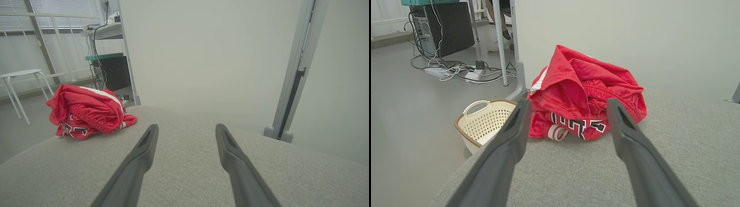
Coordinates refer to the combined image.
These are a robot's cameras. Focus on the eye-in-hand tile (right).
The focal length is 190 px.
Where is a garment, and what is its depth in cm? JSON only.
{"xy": [584, 98], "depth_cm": 24.0}
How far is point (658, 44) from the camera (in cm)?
74.5
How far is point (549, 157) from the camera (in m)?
0.274
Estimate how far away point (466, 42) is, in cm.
210.2
